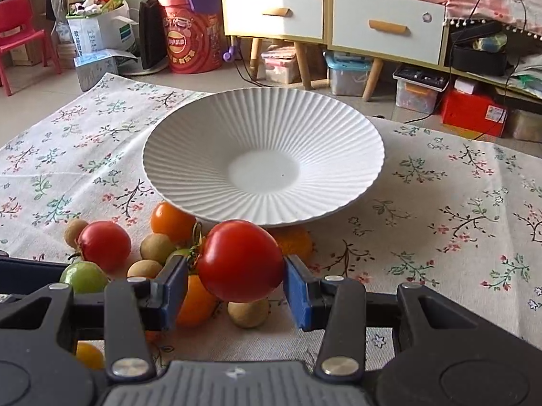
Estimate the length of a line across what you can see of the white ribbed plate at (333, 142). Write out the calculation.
True size ~ 20.1 cm
Edge pixels: (142, 158), (384, 158)
Apparent size = 384 - 142 = 242 px
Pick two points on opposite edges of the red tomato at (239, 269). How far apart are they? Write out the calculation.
True size ~ 3.2 cm
Edge pixels: (229, 301), (255, 225)
Apparent size = sqrt((255 - 229)**2 + (301 - 225)**2) = 80 px
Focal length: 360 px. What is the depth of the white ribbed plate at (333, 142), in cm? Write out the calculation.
Distance = focal length * true size / apparent size = 360 * 20.1 / 242 = 29.9 cm
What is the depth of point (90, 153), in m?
0.382
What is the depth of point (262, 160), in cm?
34.0
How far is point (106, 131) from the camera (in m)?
0.418
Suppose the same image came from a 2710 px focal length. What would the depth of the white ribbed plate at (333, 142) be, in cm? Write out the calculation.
Distance = focal length * true size / apparent size = 2710 * 20.1 / 242 = 225.1 cm
